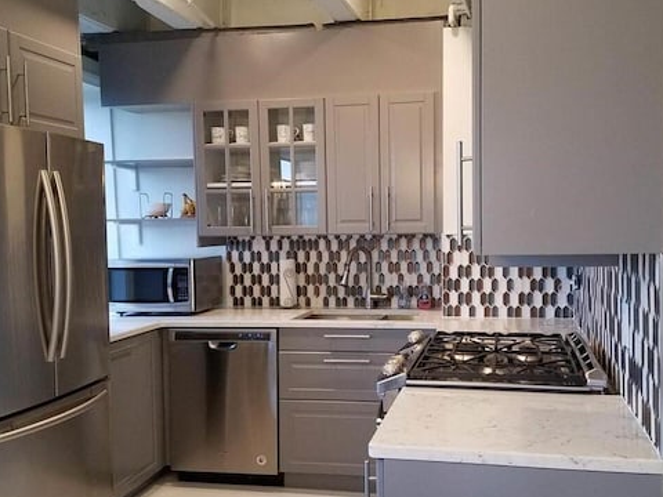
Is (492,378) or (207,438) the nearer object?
(492,378)

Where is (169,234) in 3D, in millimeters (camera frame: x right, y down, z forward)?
(-1034, -94, 3898)

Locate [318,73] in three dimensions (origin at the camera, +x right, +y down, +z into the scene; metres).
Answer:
(-0.07, -0.98, 3.34)

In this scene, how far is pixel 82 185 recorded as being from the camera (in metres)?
2.43

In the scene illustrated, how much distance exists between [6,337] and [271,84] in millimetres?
1955

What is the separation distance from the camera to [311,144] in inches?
133

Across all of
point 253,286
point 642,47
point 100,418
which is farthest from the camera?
point 253,286

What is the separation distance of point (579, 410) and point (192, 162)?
9.21 ft

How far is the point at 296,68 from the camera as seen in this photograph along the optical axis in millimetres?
3368

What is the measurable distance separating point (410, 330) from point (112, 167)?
2218mm

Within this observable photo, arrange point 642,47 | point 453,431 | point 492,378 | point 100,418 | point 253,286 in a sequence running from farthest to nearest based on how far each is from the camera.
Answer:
point 253,286 → point 100,418 → point 492,378 → point 453,431 → point 642,47

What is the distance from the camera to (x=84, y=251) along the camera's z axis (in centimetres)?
244

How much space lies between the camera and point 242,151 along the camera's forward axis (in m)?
3.52

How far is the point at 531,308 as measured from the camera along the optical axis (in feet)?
10.3

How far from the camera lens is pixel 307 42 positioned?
3.34 metres

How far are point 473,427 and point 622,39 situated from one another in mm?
957

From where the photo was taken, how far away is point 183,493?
323 cm

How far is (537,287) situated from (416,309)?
74 cm

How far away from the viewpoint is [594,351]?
218 cm

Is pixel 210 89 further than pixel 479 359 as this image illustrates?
Yes

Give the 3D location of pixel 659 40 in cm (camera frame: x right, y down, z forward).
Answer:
(68, -43, 119)

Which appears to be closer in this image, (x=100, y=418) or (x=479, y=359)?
(x=479, y=359)

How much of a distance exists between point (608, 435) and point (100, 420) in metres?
2.04
